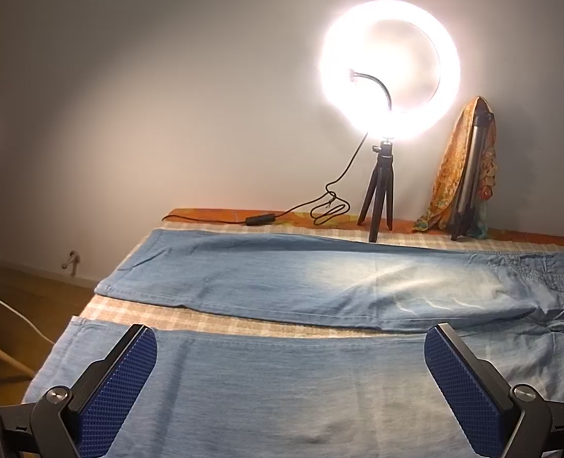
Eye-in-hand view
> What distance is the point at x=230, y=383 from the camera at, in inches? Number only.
13.3
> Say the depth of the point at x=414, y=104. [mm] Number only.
540
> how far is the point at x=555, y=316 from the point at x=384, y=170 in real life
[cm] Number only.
41.5
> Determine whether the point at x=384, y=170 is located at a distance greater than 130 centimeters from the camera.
No
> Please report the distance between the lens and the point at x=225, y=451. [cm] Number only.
26.2
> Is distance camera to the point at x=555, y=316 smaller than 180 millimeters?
No
